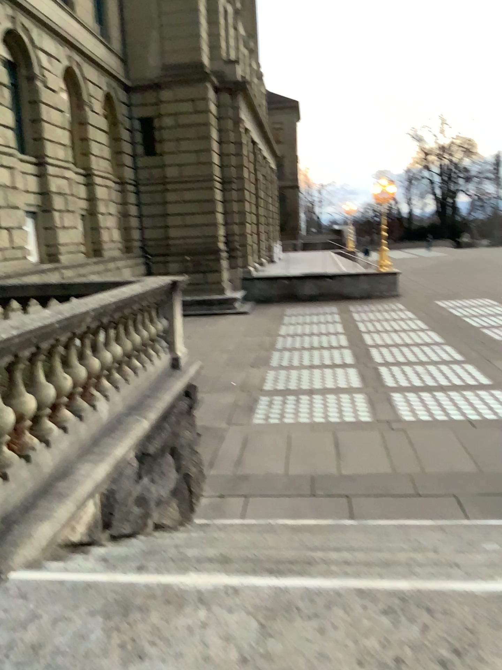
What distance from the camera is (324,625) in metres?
2.18

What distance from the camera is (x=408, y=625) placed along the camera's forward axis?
217cm

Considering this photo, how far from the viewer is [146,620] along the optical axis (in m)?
2.29

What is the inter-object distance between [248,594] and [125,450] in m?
2.26

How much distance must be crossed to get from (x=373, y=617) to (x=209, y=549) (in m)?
1.80

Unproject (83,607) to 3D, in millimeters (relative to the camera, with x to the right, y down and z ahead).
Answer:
(-713, 1198, 2381)

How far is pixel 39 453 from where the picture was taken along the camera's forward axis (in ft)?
11.7

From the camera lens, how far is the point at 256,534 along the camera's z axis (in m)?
4.26

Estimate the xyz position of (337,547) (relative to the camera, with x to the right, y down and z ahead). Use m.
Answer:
(0.61, 1.53, 3.88)

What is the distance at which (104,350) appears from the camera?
15.7 feet

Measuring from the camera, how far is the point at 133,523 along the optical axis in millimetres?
4539

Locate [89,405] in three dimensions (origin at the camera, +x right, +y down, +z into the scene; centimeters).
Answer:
(-128, 62, 440)

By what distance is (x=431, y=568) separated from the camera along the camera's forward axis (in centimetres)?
337

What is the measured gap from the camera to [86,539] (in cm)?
371

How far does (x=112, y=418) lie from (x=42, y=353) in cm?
117
